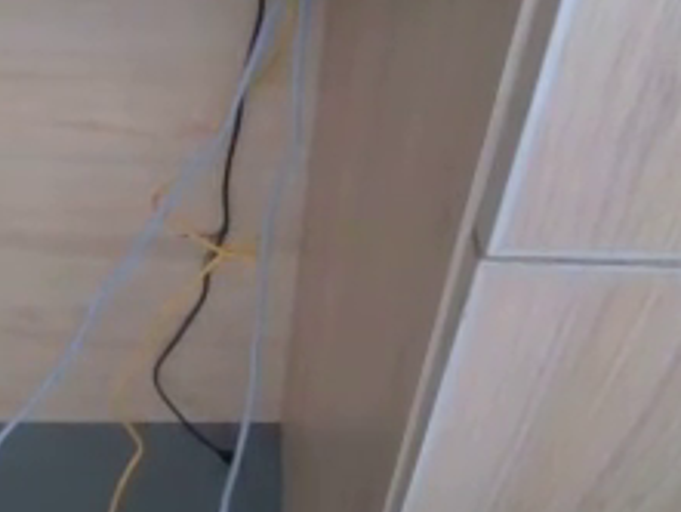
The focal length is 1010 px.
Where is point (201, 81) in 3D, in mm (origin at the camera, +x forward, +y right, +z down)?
(975, -130, -163)

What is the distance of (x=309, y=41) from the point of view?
0.911 meters

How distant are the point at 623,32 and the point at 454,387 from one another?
0.181m

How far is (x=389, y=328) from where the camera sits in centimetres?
53.2

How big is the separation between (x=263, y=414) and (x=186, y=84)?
513mm

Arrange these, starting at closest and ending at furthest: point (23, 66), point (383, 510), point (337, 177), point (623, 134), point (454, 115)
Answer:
point (623, 134)
point (454, 115)
point (383, 510)
point (337, 177)
point (23, 66)

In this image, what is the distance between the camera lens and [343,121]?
0.748 m

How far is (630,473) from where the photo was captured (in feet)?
1.663

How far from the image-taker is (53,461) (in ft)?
4.254

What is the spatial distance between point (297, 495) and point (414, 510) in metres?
0.584

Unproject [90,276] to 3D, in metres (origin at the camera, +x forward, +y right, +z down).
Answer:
(1.151, -0.279, 0.023)

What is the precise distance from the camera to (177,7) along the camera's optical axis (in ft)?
3.015

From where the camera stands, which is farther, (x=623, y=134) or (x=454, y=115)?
(x=454, y=115)

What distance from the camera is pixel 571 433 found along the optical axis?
0.478m

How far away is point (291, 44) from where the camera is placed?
0.931 m

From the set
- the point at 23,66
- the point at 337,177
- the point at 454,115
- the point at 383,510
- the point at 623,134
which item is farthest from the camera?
the point at 23,66

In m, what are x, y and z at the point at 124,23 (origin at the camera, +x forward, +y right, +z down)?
(0.927, -0.193, -0.208)

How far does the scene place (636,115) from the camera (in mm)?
341

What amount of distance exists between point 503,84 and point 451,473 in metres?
0.225

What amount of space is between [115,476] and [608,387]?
94.9 centimetres

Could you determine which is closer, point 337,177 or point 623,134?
point 623,134

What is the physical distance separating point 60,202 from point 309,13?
357mm
